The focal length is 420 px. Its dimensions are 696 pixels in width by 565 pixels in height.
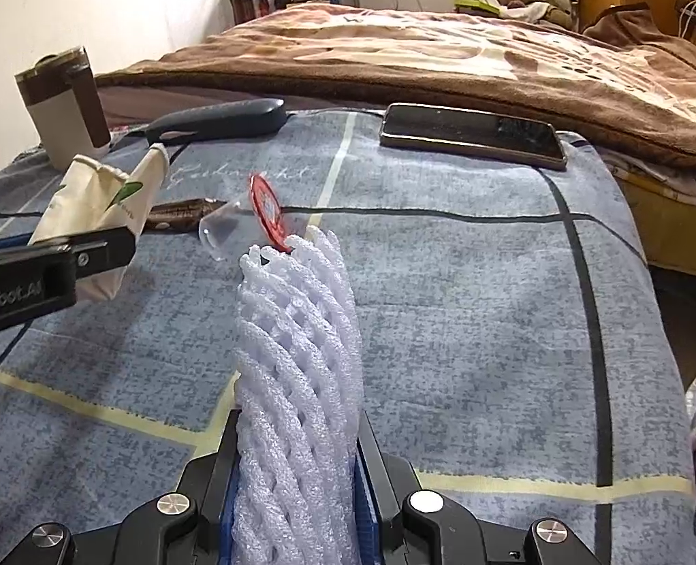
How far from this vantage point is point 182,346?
0.183 meters

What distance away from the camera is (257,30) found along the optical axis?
1.135 m

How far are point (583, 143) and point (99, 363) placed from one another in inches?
16.45

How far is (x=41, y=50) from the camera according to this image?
1024 mm

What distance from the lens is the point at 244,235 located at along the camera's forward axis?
9.66 inches

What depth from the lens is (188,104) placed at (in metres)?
0.665

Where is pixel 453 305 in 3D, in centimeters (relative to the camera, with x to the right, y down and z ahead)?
(4.9, 1.0, 19.3)

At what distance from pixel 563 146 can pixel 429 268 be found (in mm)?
229

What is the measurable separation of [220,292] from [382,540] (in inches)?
6.57

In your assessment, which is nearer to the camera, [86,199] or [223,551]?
[223,551]

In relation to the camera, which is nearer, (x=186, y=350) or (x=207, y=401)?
(x=207, y=401)

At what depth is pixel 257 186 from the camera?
0.731ft

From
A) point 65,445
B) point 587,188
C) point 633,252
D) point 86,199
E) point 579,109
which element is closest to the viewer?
point 65,445

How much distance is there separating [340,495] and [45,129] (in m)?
0.459

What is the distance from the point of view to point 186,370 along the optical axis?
6.79 inches

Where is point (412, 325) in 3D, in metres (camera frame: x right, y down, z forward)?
(0.029, 0.019, 0.184)

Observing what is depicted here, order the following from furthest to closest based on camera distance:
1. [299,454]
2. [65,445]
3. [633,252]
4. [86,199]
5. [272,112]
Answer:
1. [272,112]
2. [633,252]
3. [86,199]
4. [65,445]
5. [299,454]

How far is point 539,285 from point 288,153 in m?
0.220

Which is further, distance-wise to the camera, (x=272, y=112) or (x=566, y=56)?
(x=566, y=56)

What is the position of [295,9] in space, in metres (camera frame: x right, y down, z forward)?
(-0.183, -1.195, 1.543)

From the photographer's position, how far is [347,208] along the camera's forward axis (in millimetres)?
258

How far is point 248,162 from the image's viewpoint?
31.6cm

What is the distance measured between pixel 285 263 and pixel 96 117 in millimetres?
349
